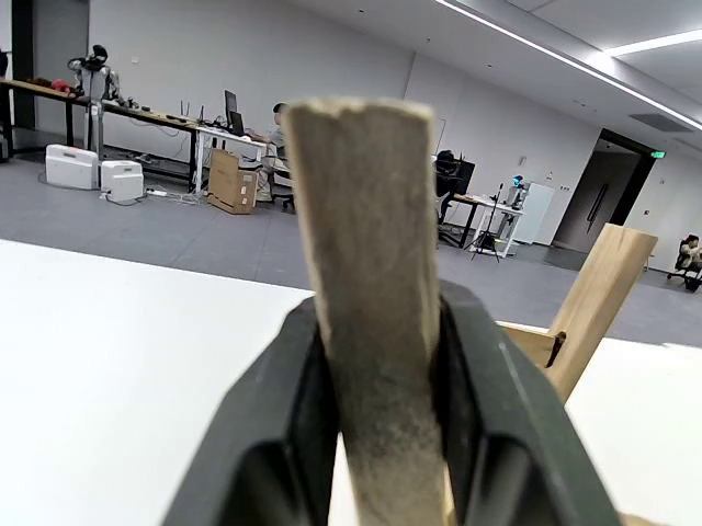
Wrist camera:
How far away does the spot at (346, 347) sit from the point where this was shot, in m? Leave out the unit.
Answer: 0.065
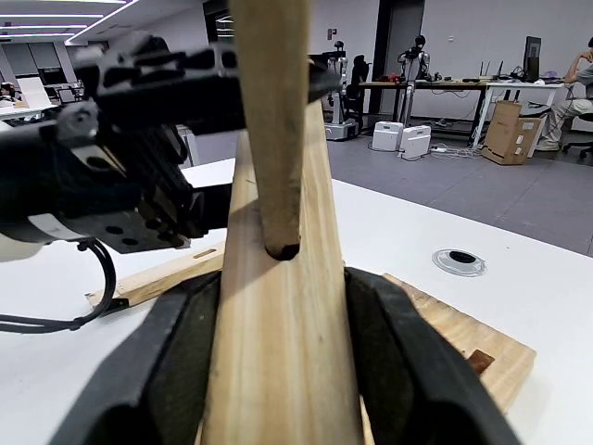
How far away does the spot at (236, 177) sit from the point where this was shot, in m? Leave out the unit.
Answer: 0.118
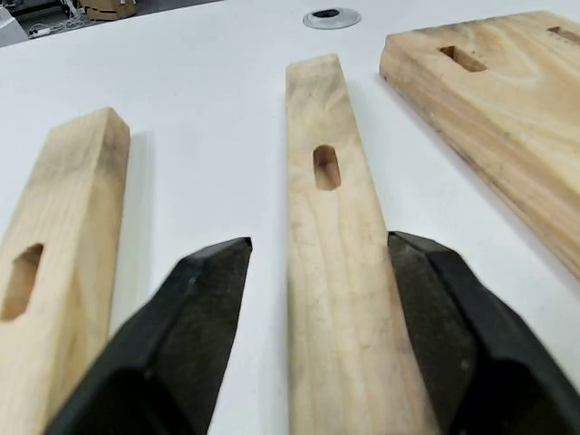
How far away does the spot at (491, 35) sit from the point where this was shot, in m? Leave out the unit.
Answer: 0.190
